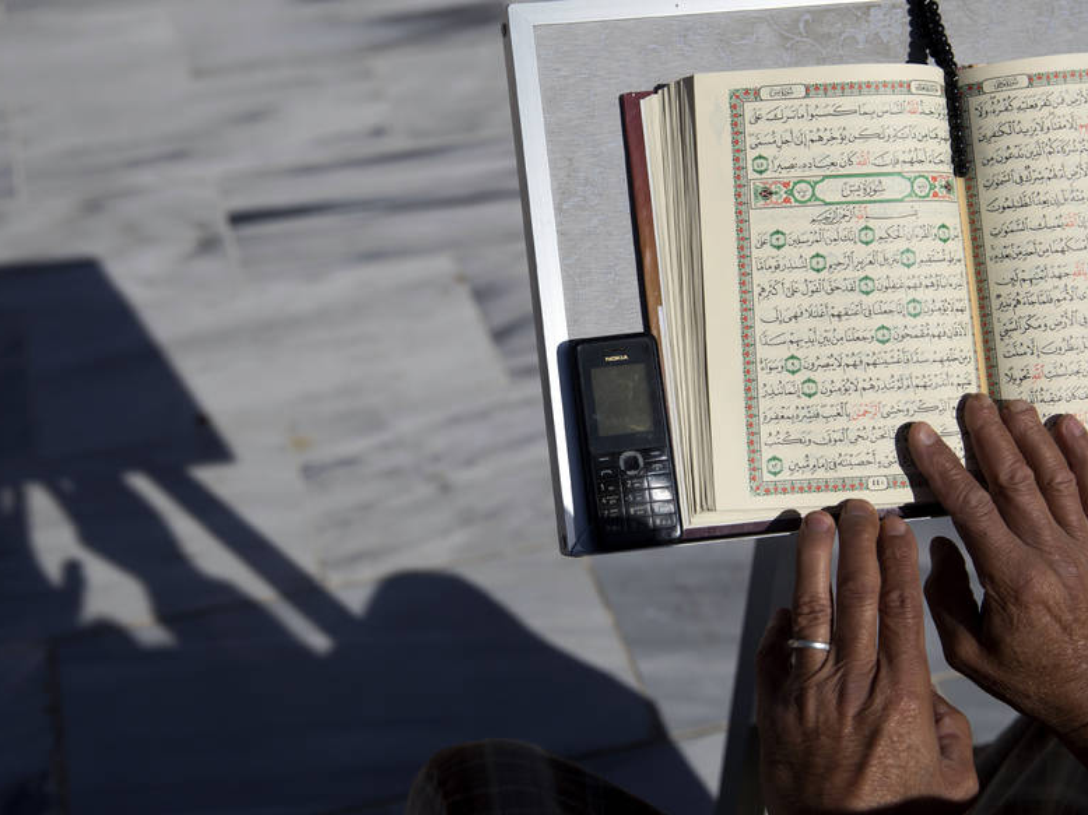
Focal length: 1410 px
distance camera the mobile phone at (627, 442)
Report lengths in centimetres. Digits only.
Answer:
74.6
Estimate the distance from the camera to the book page at (828, 280). Report lengths in centimetres. Digits only.
Answer:
74.4
At what distance from the camera does the spot at pixel (589, 536) appear? Report lengths in centimetres. Digits only.
Answer:
75.0
Estimate, in the real 3D scene, the distance from the mobile phone at (627, 442) to the book page at (828, 280). Report lengths in centimetres. Digits only.
Answer:
13.6
how far away is the spot at pixel (856, 619) from the camera in this shot
Report lengths in centimetres. Digits only.
Answer:
70.5
Tell me how far into the scene the spot at pixel (723, 394) sits, measured from the camera. Report lengths in centimetres. Digits only.
Answer:
75.1
